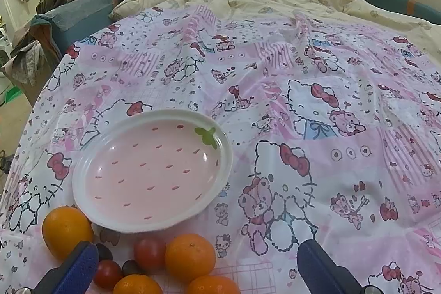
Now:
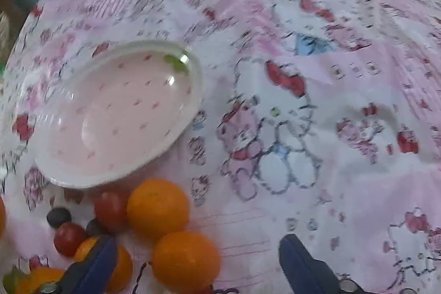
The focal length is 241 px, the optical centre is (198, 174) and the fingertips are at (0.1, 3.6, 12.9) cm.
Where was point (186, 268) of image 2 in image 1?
out of view
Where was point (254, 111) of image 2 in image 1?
[270, 186]
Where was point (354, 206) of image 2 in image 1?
[341, 261]
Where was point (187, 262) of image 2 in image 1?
out of view
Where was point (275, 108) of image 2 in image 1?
[285, 185]
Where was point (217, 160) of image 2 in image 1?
[238, 223]
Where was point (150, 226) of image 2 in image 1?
[186, 270]
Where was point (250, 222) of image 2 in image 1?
[261, 272]
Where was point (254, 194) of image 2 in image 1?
[265, 251]
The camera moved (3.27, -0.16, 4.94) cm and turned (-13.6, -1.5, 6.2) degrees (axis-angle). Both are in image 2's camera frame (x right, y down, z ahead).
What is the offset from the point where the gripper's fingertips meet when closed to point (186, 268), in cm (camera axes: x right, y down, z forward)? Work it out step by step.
Match in image 1: out of view, so can't triangulate
Depth by eye ≈ 12.9 cm
Right of the camera ≈ -0.7 cm
Down from the camera ≈ 5.3 cm
From the fingertips = (right, down, depth) − fingertips = (-0.7, 5.3, 12.9) − (0.1, 3.6, 12.9) = (-0.8, 1.7, 0.0) cm
Between the fingers? maybe
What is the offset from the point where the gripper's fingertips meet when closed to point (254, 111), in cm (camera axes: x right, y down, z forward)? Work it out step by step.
Match in image 1: (270, 186)
Lens distortion: small
Corrected for the turn = (270, 186) rotated by (13.6, 1.5, -6.2) degrees = (276, 120)
Shift in x = 276 − 254 = 22 px
Pixels from centre = 276 − 198 = 78 px
Depth = (focal length × move right − pixels from centre × move ahead) / shift = (241 × 3.27 − 78 × 4.94) / 22 = (788.07 − 385.32) / 22 = 402.75 / 22 = 18.3 cm
Right of the camera ≈ 4.5 cm
Down from the camera ≈ -5.0 cm
From the fingertips = (right, down, depth) − fingertips = (4.5, -5.0, 18.3) − (0.1, 3.6, 12.9) = (4.4, -8.6, 5.4) cm
Between the fingers? no
